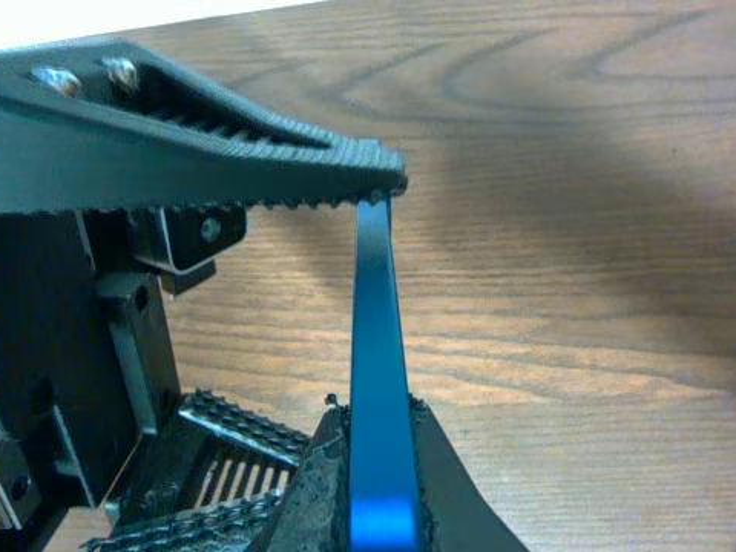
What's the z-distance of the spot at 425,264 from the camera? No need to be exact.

14 inches

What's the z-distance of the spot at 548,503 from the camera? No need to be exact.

12 inches

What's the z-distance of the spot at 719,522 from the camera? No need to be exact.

11 inches

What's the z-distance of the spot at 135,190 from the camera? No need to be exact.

3 inches

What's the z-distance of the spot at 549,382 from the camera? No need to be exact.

13 inches

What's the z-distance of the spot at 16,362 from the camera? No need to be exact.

4 inches

